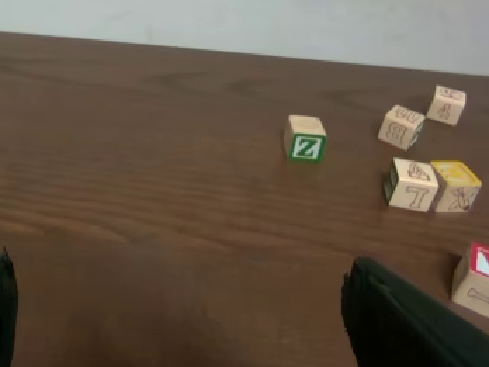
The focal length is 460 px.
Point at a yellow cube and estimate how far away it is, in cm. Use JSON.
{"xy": [461, 183], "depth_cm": 35.4}
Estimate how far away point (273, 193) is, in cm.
37.2
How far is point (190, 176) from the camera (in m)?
0.38
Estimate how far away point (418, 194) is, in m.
0.36
